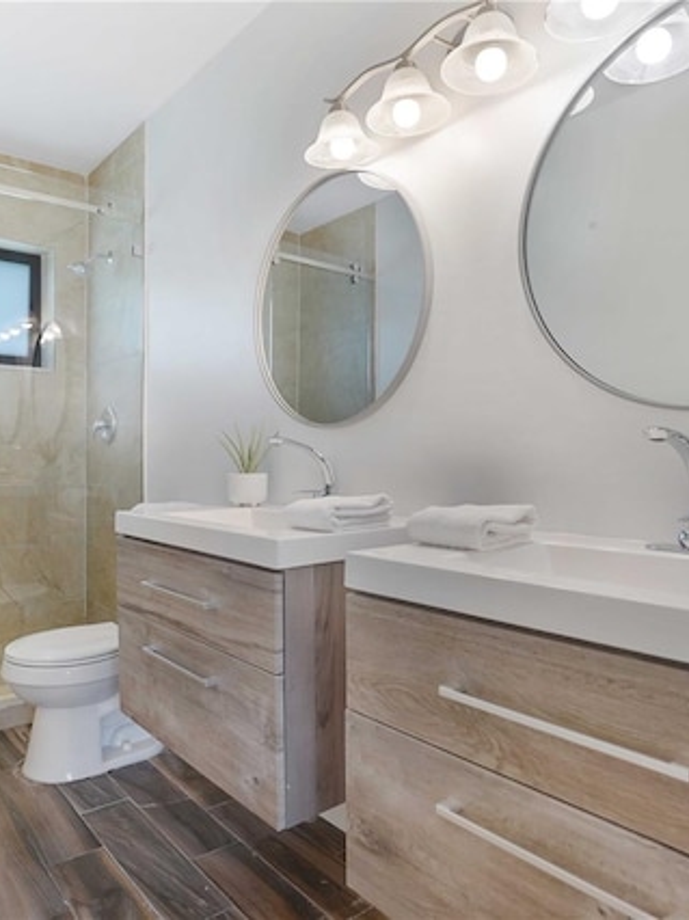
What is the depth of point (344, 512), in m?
1.443
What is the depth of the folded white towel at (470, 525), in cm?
116.3
